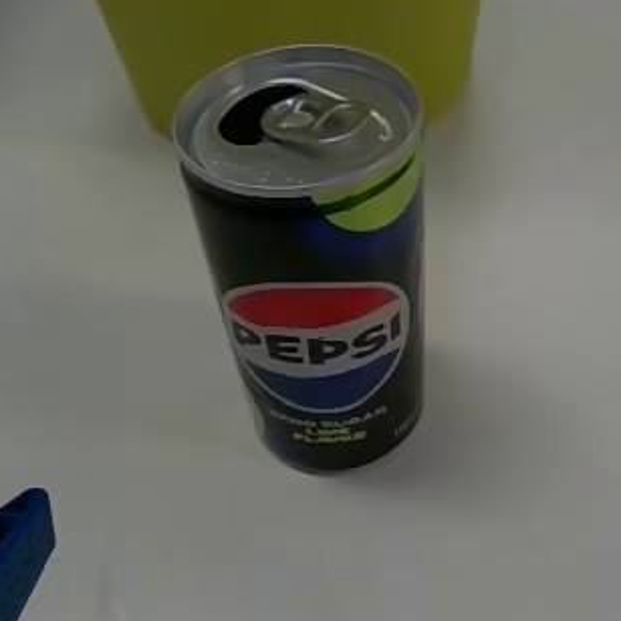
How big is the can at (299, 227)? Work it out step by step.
Physical size: about 10.9 cm
Edges: (295, 47), (305, 468)
Size in the image = sqrt((305 - 295)^2 + (468 - 47)^2) = 421 px
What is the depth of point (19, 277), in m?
0.283
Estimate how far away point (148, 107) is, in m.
0.332
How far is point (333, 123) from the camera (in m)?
0.161
